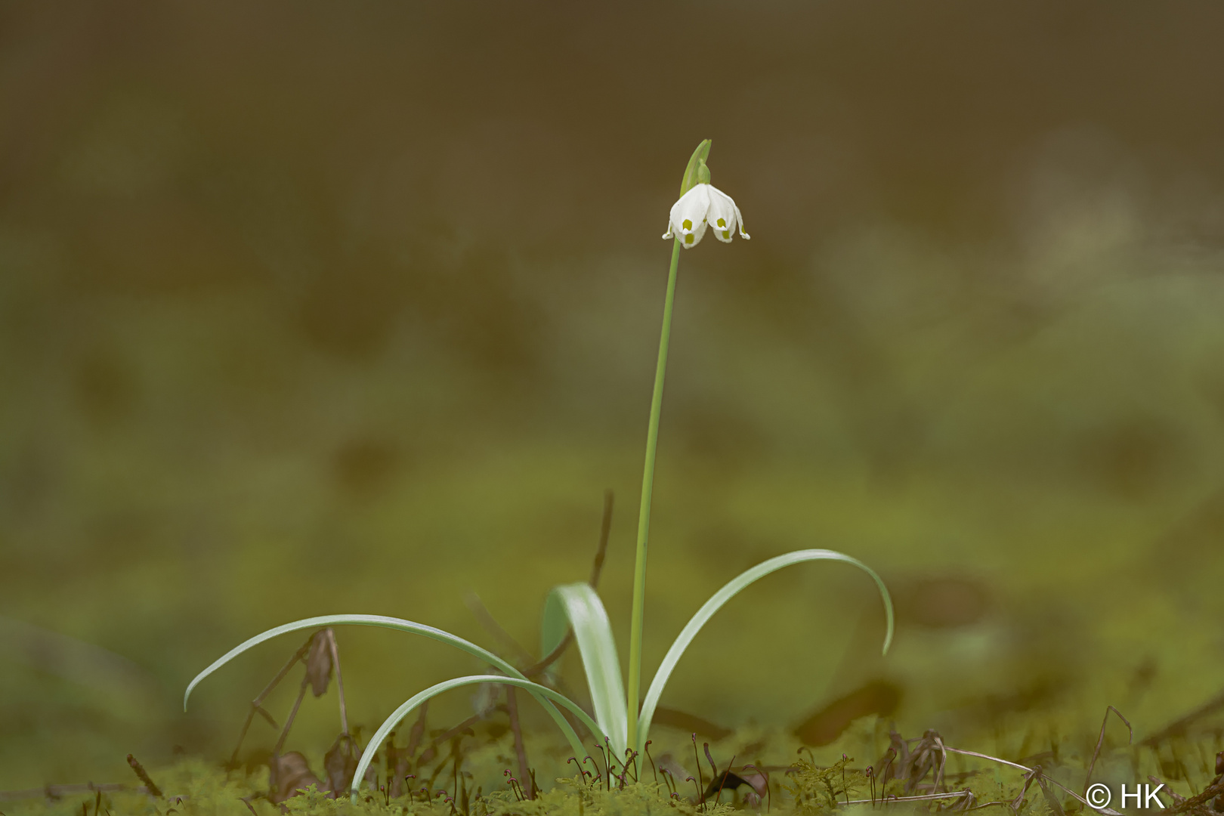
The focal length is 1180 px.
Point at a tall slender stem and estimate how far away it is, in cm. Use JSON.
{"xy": [645, 499], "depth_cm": 38.6}
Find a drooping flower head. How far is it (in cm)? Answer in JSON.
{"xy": [703, 209], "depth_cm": 36.7}
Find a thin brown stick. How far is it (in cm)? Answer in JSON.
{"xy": [591, 581], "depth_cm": 40.3}
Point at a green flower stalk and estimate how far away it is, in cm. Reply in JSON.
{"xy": [684, 233], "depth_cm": 36.7}
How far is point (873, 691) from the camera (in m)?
0.526
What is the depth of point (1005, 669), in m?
0.531
